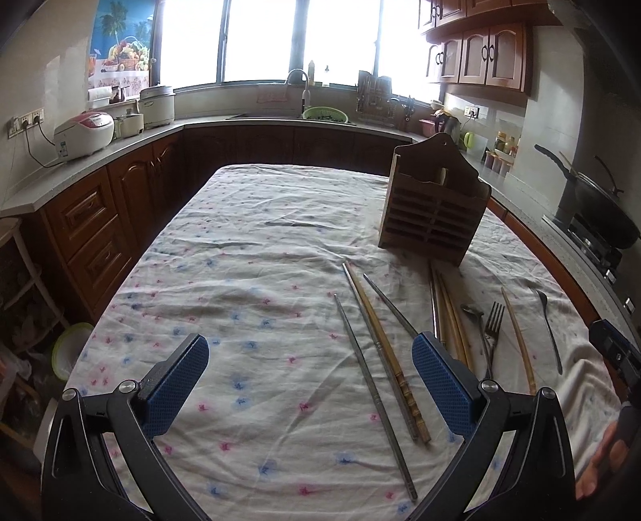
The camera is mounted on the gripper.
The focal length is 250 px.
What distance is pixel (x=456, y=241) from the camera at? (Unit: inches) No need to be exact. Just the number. 13
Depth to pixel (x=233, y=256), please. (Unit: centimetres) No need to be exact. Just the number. 31
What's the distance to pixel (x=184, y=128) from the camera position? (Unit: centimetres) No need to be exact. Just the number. 124
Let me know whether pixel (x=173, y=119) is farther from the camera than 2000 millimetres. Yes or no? no
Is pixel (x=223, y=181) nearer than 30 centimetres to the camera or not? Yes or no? no
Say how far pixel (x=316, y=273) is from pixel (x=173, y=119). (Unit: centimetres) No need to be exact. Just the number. 175
